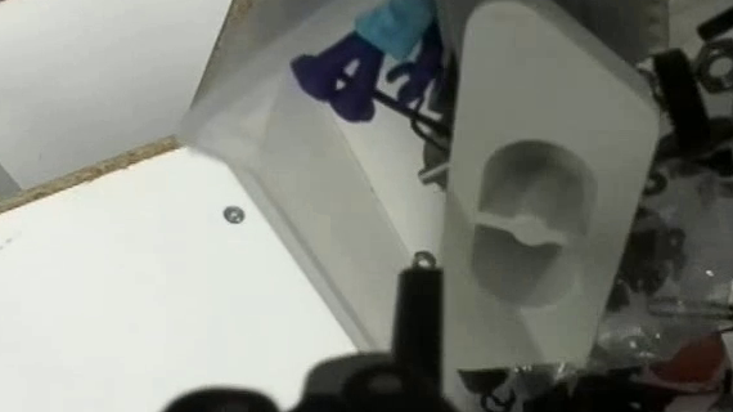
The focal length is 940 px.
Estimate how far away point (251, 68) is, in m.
0.15
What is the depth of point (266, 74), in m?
0.16
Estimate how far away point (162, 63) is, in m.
0.61
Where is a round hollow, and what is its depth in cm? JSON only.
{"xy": [540, 189], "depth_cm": 18.4}
